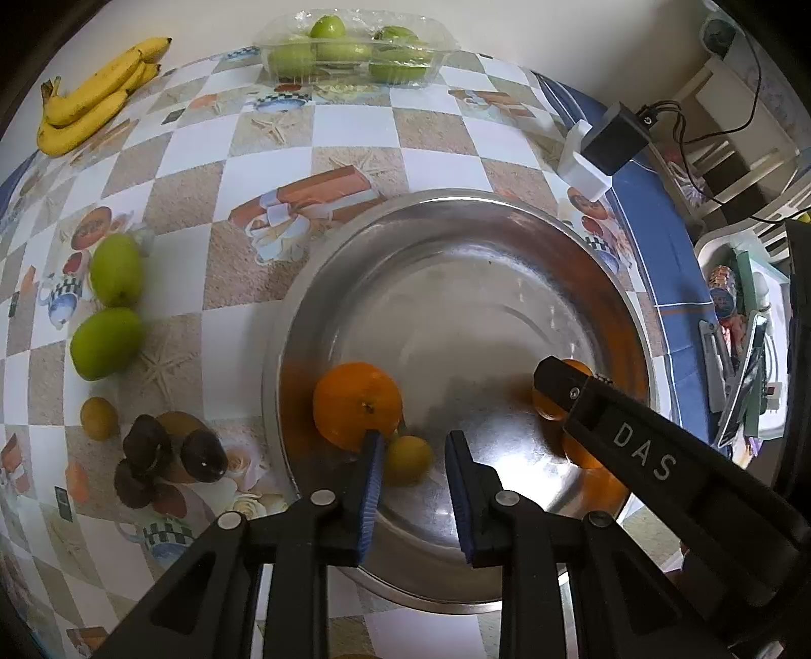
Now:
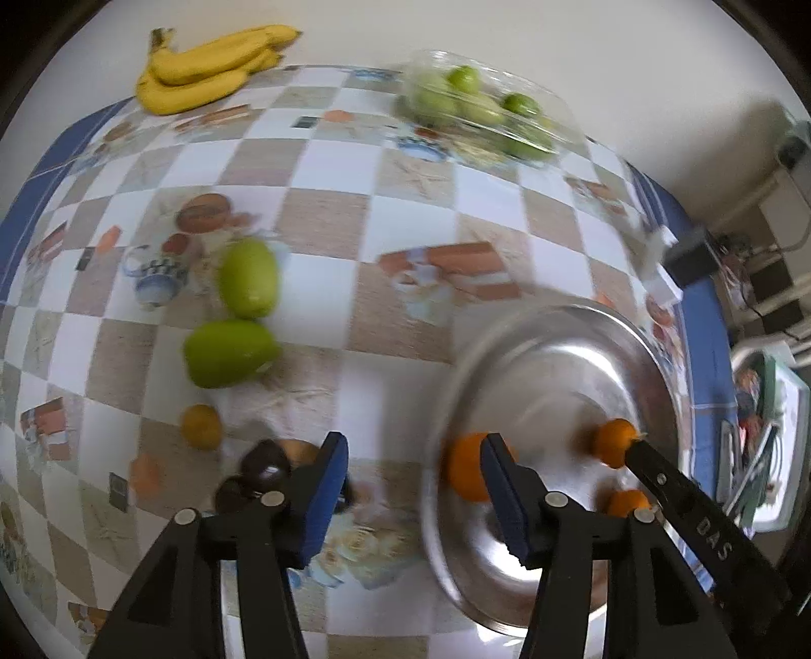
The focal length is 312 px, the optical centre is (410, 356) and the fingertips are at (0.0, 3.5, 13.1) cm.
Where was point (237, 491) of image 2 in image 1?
[130, 474]
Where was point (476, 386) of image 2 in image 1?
[334, 312]
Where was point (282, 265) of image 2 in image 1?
[148, 250]
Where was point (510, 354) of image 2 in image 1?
[374, 268]
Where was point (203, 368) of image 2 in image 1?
[86, 362]
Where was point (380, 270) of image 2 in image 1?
[233, 224]
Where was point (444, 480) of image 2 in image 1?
[307, 426]
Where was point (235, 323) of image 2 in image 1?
[103, 312]
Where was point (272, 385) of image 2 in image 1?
[148, 363]
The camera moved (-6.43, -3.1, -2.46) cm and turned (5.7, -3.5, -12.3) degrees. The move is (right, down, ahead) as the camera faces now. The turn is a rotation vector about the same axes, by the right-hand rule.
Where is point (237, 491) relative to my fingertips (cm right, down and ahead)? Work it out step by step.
Match in image 1: (130, 474)
Lens distortion: too large to triangulate
Depth ≈ 13.4 cm
Right of the camera ≈ -9.1 cm
Down from the camera ≈ 7.0 cm
Offset = (right, down, depth) - fingertips = (-9.1, 7.0, 13.4) - (0.0, 3.5, 13.1) = (-9.1, 3.5, 0.3) cm
Would closing now pinch that exact spot? no
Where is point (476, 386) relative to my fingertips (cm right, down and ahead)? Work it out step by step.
Match in image 1: (334, 312)
Lens distortion: small
Corrected for the turn = (334, 312) rotated by (-5.7, 3.5, 12.3) degrees = (362, 331)
Parallax in x = 362 - 476 = -114 px
Pixels from centre = 362 - 410 = -48 px
Depth = (focal length * move right - pixels from centre * move ahead) / parallax = (312 * (-6.43) - (-48) * (-2.46)) / (-114) = (-2006.16 - 118.08) / (-114) = -2124.24 / (-114) = 18.6 cm
Right of the camera = (x - centre x) * depth / focal length = (476 - 410) * 18.6 / 312 = 3.9 cm
Down from the camera = (y - centre y) * depth / focal length = (386 - 356) * 18.6 / 312 = 1.8 cm
Offset = (right, down, depth) - fingertips = (3.9, 1.8, 18.6) - (0.0, 3.5, 13.1) = (3.9, -1.7, 5.5) cm
Would closing now pinch that exact spot? no
